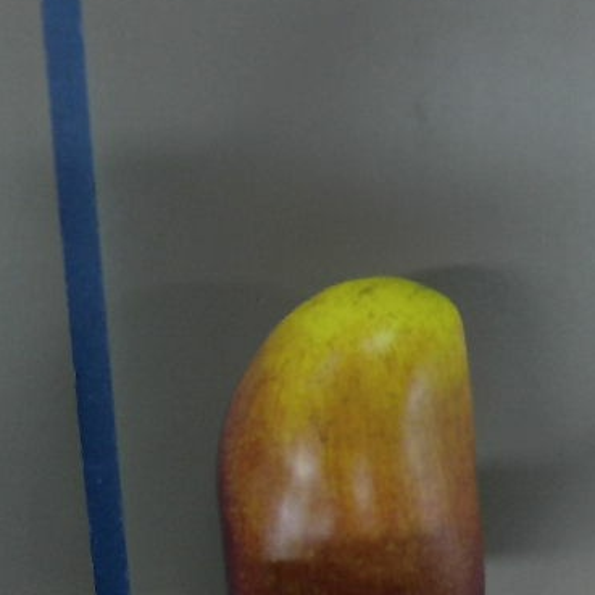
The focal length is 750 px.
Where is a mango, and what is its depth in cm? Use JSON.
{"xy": [350, 520], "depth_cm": 15.6}
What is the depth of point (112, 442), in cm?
20.5
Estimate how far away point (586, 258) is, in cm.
20.2
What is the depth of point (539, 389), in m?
0.21
